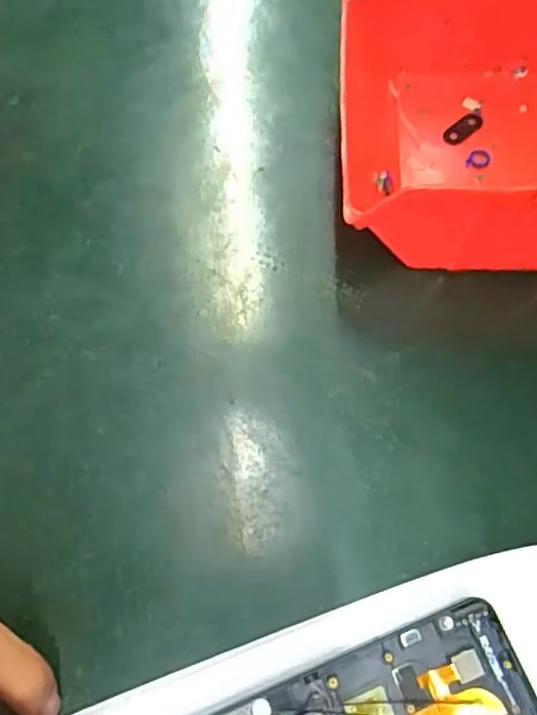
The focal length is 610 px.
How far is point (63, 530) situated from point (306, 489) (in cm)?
9.3

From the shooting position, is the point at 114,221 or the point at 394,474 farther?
the point at 114,221

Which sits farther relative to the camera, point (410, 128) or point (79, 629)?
point (410, 128)

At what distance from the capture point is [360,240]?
0.27 m

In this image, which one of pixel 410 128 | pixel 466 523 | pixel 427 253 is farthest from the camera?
pixel 410 128

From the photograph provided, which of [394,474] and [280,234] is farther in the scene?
[280,234]

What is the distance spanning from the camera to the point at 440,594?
0.21 meters

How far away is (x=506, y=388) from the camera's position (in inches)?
9.88

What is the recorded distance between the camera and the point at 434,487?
0.23 metres

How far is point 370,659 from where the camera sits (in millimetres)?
206

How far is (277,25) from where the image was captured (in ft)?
1.03

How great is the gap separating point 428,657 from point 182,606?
87 millimetres

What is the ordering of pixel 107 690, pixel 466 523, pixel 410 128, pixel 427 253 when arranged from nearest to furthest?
pixel 107 690
pixel 466 523
pixel 427 253
pixel 410 128

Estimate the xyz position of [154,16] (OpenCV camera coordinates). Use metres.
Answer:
(-0.059, -0.175, 0.313)

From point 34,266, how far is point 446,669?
0.741 ft

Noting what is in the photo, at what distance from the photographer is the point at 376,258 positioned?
269 millimetres

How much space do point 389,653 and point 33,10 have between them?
348 mm

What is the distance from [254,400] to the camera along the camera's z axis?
0.24 metres

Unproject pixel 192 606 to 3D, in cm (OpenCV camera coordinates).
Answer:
(-2.7, 8.9, 21.5)

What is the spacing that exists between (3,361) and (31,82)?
0.489ft

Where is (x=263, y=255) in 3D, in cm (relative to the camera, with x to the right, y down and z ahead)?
(-0.2, -4.4, 26.4)

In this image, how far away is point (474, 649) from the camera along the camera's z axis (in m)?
0.21

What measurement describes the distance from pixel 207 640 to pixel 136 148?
215 millimetres
